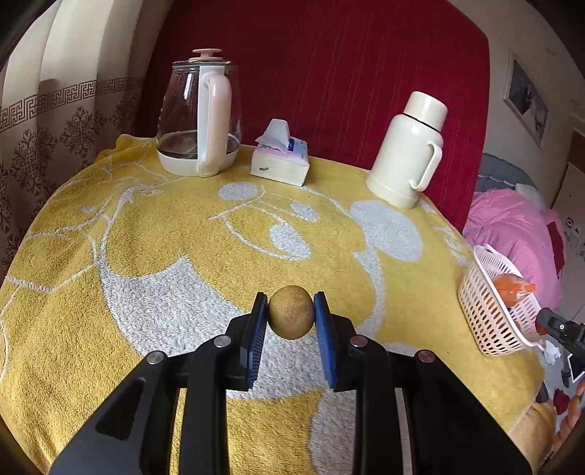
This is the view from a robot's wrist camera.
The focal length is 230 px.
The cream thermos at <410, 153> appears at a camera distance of 36.4 centimeters.
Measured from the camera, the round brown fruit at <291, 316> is 10.9 centimeters away.
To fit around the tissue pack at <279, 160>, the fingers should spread 8.8 centimeters.
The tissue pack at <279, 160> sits 34.7 centimeters from the camera.
